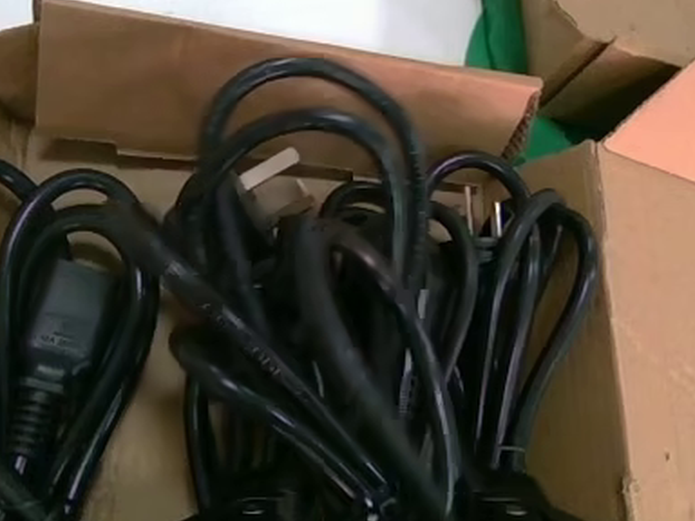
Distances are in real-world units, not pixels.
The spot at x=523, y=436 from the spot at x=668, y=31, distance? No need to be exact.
24 centimeters
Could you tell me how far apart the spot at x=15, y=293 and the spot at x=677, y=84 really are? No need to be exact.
24 centimeters
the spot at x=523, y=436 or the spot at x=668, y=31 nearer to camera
the spot at x=523, y=436
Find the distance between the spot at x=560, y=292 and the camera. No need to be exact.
26 centimeters
